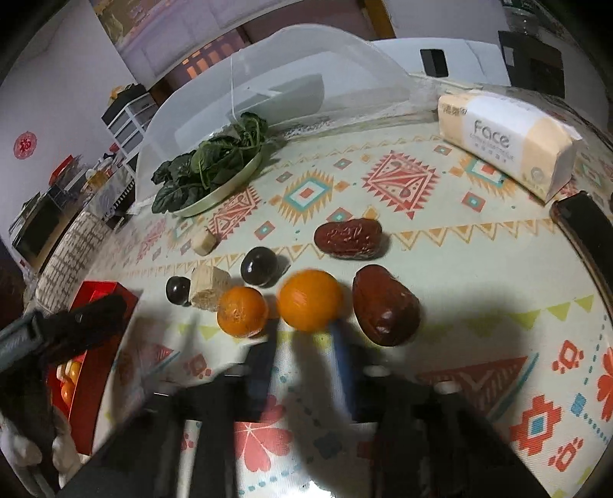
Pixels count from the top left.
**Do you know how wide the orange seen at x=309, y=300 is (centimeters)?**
Approx. 3.3 cm.

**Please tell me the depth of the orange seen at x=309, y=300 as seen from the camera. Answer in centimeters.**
Approx. 11.2 cm.

